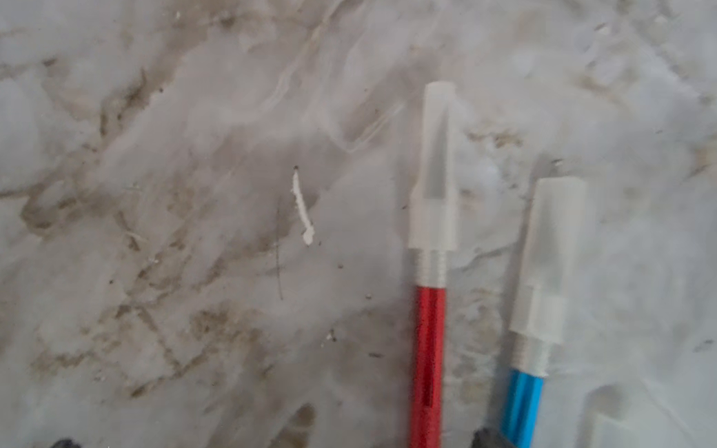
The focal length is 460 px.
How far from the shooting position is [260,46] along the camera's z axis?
12.1 cm

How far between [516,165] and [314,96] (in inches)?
2.35

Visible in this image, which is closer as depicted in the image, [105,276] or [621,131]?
[105,276]

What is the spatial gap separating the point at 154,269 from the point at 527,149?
107mm

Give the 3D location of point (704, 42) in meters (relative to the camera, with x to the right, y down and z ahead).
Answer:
(0.100, -0.051, 0.159)

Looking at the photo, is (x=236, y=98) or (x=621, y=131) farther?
(x=621, y=131)

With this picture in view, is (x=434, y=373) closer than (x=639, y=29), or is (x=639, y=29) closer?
(x=434, y=373)

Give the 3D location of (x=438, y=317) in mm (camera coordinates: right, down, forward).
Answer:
(19, 22, 129)

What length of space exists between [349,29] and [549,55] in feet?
0.193

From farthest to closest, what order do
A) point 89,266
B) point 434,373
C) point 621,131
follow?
point 621,131 > point 434,373 > point 89,266

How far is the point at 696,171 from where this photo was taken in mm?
157

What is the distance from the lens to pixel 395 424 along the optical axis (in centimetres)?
12.9

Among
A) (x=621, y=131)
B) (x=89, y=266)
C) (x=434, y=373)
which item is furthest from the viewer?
(x=621, y=131)

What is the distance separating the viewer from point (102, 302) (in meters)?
0.108

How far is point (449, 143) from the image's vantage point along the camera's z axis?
0.444ft

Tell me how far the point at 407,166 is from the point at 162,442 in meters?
0.092

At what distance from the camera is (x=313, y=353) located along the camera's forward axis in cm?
12.3

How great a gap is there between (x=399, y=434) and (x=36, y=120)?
0.397ft

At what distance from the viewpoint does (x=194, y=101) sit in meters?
0.115

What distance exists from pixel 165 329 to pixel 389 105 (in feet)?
0.268

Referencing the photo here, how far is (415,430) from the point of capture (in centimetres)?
12.7

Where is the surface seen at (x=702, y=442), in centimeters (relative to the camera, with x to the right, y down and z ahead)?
(9.4, 5.6, 15.5)

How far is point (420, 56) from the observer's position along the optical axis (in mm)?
134
